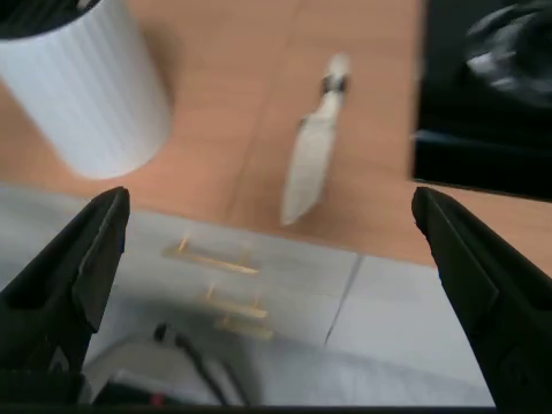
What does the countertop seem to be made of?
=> The countertop seems to be made of wood or a wood-look material.
Work out how much farther the surface at (261, 47) lies from the camera than the surface at (202, 210) does. Give it in centimeters.
=> 12.8 centimeters
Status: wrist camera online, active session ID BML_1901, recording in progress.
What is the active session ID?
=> BML_1901
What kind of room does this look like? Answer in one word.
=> Kitchen
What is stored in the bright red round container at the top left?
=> The round container is white, not red.
Estimate the real-world distance between the holder located at (68, 84) and the surface at (45, 89). Give it in centimeters.
=> 2.0 centimeters
